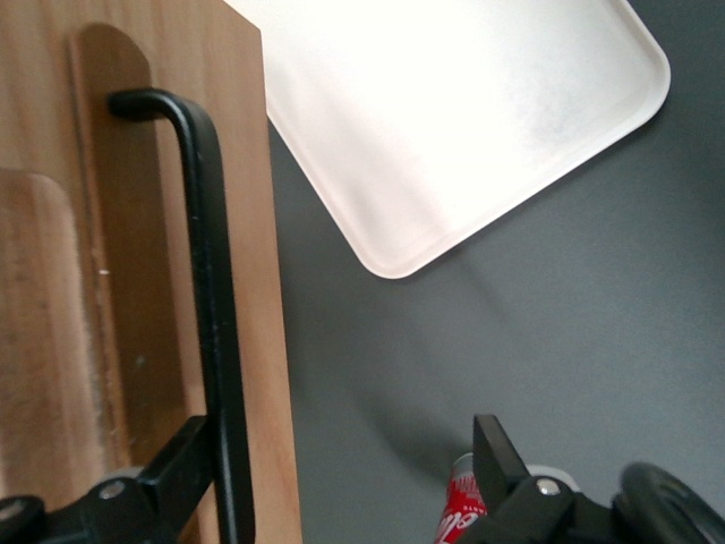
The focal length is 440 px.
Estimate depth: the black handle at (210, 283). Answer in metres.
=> The black handle at (210, 283) sits about 0.134 meters away.
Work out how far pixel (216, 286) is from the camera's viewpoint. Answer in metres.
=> Depth: 0.136 meters.
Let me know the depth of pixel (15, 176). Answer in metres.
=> Close to 0.118 meters.
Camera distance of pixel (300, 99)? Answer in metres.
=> Somewhere near 0.388 meters.
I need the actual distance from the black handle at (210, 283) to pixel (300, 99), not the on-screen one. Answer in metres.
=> The distance is about 0.300 meters.
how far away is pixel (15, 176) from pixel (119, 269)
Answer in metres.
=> Roughly 0.038 meters in a straight line.
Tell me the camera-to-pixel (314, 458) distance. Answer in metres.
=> Looks like 0.431 meters.
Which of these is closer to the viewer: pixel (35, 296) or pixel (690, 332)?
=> Pixel (35, 296) is the nearer one.
